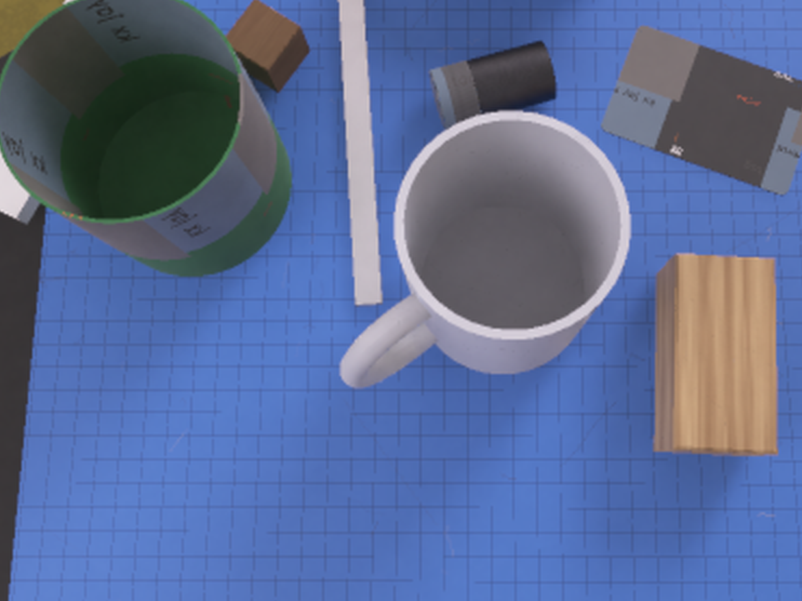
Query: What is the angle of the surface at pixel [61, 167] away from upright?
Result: 1°.
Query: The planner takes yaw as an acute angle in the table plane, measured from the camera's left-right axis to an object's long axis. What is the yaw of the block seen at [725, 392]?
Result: 86°.
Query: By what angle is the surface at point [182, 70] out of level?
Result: 89°.
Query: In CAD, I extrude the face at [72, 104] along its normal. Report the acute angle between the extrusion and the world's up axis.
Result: 89°.
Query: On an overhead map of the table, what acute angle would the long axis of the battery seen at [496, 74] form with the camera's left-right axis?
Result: 15°.
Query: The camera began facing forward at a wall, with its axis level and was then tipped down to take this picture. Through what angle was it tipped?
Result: 79°.
